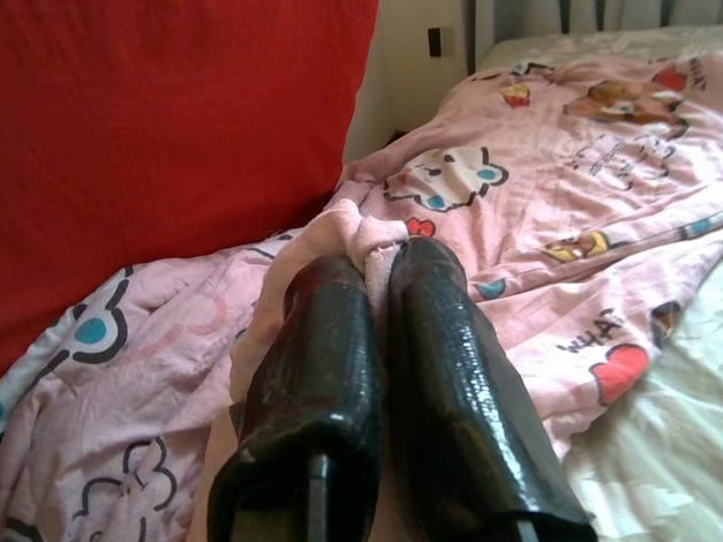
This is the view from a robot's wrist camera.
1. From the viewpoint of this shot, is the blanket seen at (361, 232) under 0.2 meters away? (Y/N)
Y
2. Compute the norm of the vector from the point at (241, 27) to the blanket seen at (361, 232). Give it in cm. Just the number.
43.0
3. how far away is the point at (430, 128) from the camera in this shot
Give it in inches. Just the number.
33.9
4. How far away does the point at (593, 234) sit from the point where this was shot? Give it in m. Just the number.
0.538
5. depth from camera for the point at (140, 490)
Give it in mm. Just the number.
369
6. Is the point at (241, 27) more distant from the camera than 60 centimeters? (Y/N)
N
